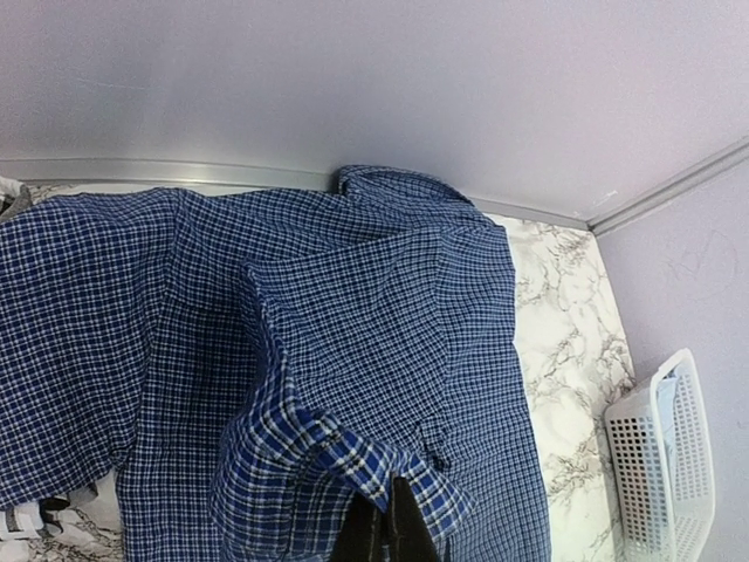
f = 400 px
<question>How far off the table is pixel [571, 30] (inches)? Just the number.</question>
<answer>10.1</answer>
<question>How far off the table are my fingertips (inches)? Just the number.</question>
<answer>8.6</answer>
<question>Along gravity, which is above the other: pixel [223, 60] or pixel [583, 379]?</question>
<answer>pixel [223, 60]</answer>
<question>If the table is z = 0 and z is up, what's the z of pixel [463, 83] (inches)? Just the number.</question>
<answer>6.3</answer>
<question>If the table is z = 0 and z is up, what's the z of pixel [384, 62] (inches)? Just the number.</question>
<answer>6.0</answer>
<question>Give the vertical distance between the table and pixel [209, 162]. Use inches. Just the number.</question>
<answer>0.0</answer>
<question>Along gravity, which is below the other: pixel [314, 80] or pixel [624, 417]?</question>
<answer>pixel [624, 417]</answer>
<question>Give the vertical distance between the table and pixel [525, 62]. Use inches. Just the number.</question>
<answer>8.2</answer>
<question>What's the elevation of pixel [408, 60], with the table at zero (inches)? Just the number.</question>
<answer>6.4</answer>
